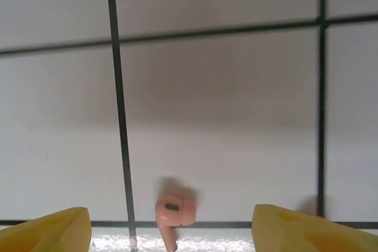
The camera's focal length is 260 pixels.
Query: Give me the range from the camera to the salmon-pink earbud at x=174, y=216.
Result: about 13.0 cm
